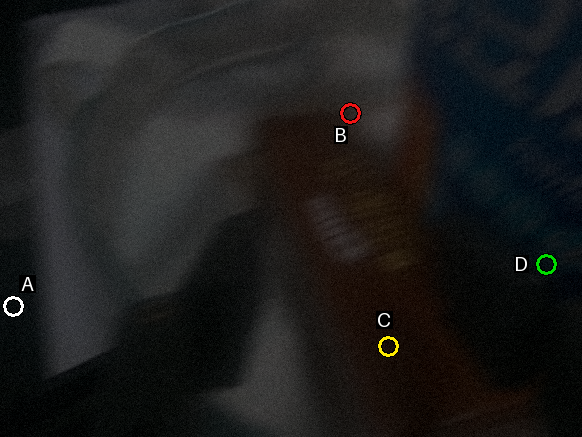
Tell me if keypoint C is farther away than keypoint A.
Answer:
No
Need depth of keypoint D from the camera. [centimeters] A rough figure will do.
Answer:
11 centimeters
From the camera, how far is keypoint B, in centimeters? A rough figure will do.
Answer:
24 centimeters
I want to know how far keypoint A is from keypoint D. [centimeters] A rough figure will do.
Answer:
35 centimeters
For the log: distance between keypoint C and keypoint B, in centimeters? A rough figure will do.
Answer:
17 centimeters
